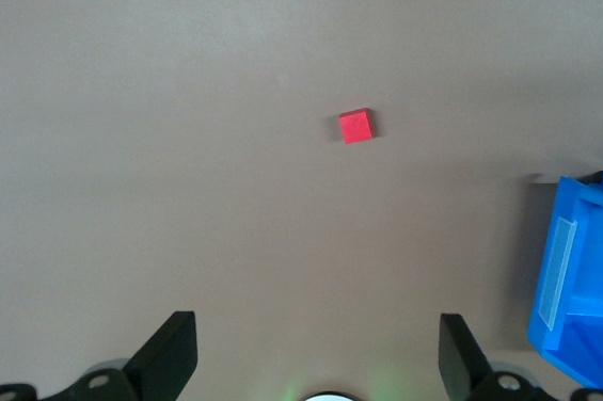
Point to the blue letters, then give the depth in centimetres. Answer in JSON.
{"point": null, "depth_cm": null}

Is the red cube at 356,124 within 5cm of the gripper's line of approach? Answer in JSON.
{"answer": false}

